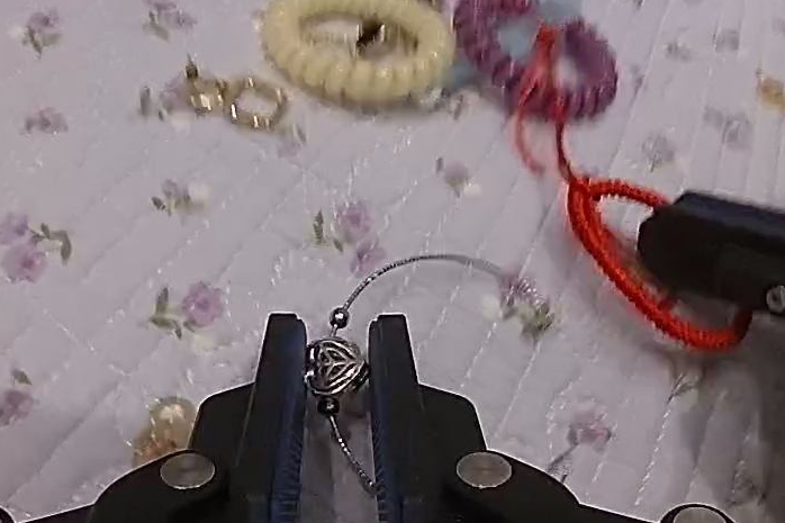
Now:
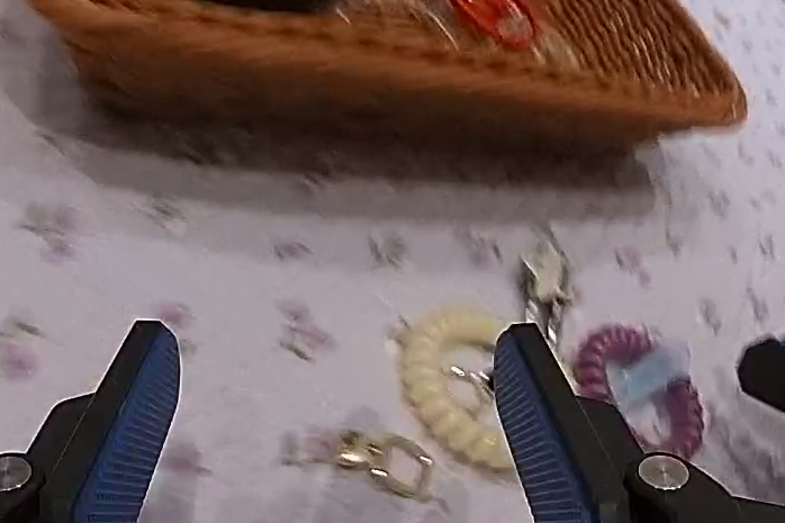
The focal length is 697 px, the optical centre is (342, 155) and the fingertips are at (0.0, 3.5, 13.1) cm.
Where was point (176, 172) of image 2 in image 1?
out of view
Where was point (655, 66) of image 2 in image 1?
out of view
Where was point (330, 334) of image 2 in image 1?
[191, 16]
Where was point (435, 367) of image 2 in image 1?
[295, 27]
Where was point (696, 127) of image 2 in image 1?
out of view
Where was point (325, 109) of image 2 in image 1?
out of view
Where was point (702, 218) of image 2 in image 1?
out of view
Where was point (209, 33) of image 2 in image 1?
out of view
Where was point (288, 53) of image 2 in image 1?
out of view
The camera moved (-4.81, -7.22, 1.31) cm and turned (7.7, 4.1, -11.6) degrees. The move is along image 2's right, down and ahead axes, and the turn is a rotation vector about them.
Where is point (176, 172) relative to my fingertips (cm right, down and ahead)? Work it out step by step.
In image 1: out of view, so can't triangulate
Depth ≈ 20.4 cm
Right of the camera = (x - centre x) · depth / focal length = (176 - 342) · 20.4 / 697 = -4.9 cm
Down from the camera = (y - centre y) · depth / focal length = (172 - 155) · 20.4 / 697 = 0.5 cm
Offset = (right, down, depth) - fingertips = (-4.9, 0.5, 20.4) - (0.0, 3.5, 13.1) = (-4.9, -3.0, 7.3) cm
Between the fingers? no
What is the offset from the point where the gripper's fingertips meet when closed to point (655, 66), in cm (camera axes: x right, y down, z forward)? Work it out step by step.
In image 1: out of view, so can't triangulate
Depth ≈ 30.6 cm
Right of the camera ≈ 14.9 cm
Down from the camera ≈ -4.2 cm
Offset = (right, down, depth) - fingertips = (14.9, -4.2, 30.6) - (0.0, 3.5, 13.1) = (14.9, -7.7, 17.5) cm
Between the fingers? no
